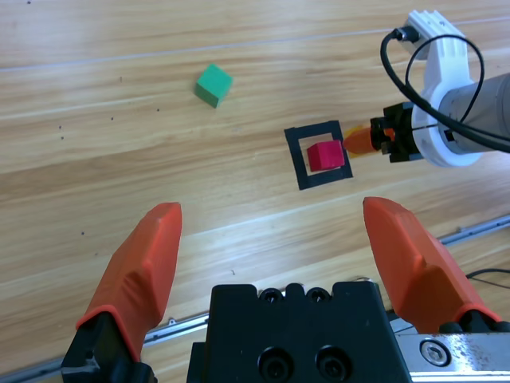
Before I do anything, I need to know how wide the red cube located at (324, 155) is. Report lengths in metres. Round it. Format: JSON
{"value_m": 0.05}
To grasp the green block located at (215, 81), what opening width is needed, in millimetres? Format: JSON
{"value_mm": 45}
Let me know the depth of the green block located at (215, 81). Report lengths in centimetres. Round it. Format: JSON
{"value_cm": 45}
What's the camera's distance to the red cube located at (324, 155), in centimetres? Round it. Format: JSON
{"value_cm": 48}
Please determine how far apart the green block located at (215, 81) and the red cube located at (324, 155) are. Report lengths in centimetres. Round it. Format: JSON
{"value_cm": 20}
